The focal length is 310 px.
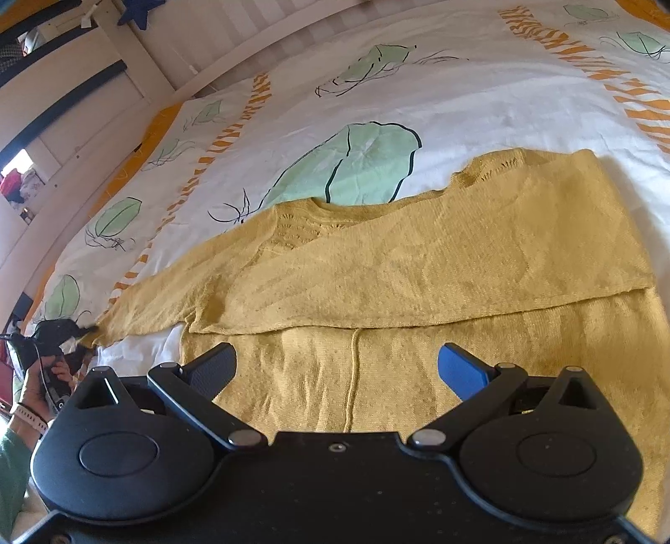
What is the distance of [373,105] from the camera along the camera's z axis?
464 millimetres

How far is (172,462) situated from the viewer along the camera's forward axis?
4.5cm

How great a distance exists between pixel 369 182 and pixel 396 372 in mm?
214

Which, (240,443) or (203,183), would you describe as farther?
(203,183)

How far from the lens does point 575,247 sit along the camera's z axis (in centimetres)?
15.9

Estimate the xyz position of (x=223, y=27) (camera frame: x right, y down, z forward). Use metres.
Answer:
(-0.430, -0.936, 0.839)

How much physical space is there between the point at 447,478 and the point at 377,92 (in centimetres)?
58.3

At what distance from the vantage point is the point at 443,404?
0.489ft

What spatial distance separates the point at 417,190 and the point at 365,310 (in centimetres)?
13.3

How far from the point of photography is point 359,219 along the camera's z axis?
0.961 feet

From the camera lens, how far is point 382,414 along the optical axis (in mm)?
163

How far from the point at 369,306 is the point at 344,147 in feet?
0.899

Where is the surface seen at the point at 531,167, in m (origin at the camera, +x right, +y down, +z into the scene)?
(0.160, -0.090, 0.212)

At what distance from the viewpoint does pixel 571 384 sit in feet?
0.234

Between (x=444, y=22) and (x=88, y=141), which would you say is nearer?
(x=444, y=22)

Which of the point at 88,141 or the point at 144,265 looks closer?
the point at 144,265

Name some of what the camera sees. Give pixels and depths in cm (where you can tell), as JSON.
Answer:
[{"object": "loose yellow thread", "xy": [354, 377]}, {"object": "mustard-yellow knit sweater", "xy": [440, 268], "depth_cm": 20.7}, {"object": "bed cover", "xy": [482, 96], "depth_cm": 32.7}]

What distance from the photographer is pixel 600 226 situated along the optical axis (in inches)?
6.09
